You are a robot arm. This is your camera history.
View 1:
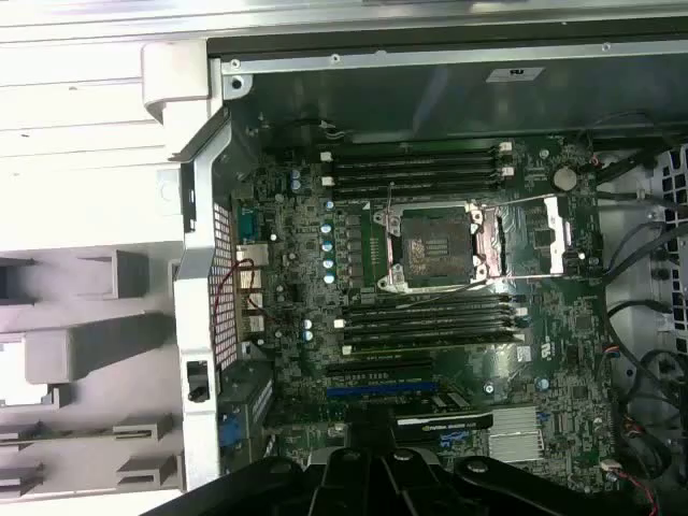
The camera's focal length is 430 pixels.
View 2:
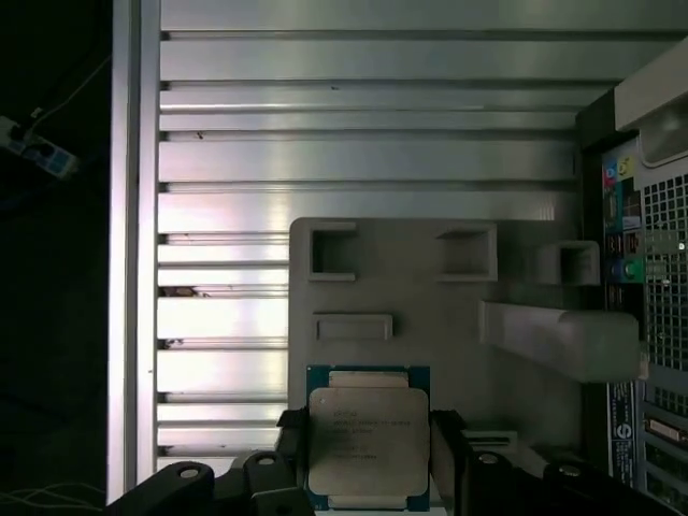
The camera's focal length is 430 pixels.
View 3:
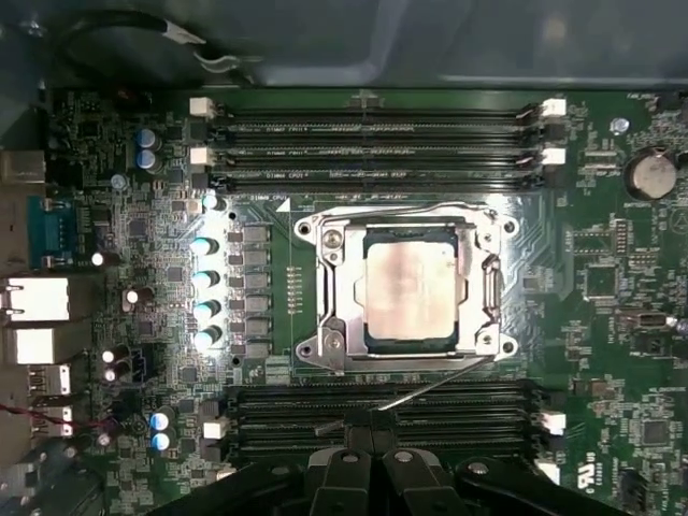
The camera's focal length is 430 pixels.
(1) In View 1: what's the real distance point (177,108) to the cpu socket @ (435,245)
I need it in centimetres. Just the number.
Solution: 22.7
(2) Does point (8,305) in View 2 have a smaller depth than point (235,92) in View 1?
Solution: No
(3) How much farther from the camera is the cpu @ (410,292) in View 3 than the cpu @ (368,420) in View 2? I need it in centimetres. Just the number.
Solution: 4.5
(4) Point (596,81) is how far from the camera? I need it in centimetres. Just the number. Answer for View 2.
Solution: 32.9
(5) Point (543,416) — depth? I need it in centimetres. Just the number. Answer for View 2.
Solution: 31.2
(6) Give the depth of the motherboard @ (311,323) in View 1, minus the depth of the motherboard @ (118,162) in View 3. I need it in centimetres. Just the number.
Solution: 15.5
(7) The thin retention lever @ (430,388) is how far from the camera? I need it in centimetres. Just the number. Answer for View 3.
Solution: 20.0
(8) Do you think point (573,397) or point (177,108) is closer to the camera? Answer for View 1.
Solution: point (177,108)
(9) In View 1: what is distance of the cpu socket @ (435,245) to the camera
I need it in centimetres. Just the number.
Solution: 35.8
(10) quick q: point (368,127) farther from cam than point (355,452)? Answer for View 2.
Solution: Yes
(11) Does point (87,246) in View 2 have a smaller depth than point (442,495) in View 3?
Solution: No
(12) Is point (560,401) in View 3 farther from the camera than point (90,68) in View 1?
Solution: No
